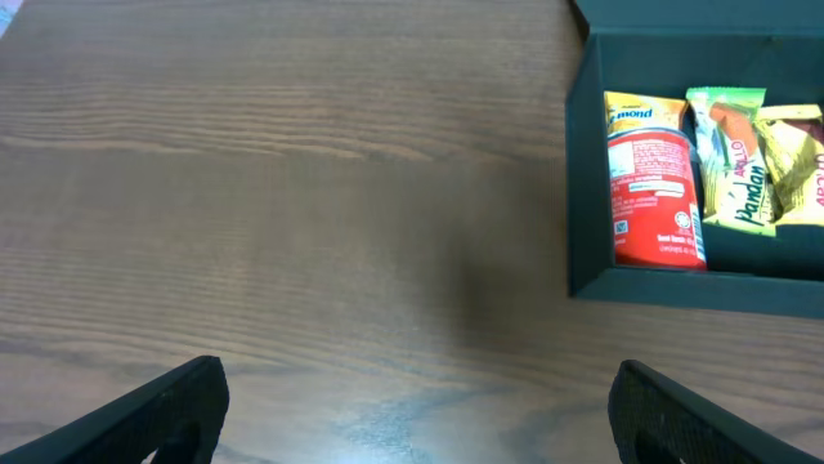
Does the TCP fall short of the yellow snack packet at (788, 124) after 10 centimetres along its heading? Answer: Yes
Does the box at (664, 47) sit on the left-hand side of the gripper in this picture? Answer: No
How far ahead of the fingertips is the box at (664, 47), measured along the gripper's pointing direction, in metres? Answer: About 0.265 metres along the axis.
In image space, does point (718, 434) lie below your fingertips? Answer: Yes.
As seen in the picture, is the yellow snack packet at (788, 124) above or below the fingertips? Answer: The yellow snack packet at (788, 124) appears above the fingertips in the picture.
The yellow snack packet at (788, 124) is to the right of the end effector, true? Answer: Yes
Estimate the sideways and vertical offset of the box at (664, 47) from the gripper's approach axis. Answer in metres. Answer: It's 0.185 metres right and 0.061 metres up.
